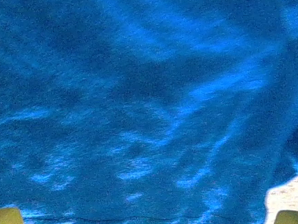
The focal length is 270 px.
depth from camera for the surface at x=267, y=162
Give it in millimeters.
About 163 mm.
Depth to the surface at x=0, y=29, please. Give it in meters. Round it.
It's 0.09 m away.
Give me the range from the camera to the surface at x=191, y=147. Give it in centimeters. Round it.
The surface at x=191, y=147 sits about 15 cm away.
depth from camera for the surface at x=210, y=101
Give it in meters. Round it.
It's about 0.13 m away.
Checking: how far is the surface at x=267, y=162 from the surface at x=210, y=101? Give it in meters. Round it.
approx 0.06 m
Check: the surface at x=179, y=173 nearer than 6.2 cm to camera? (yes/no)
No
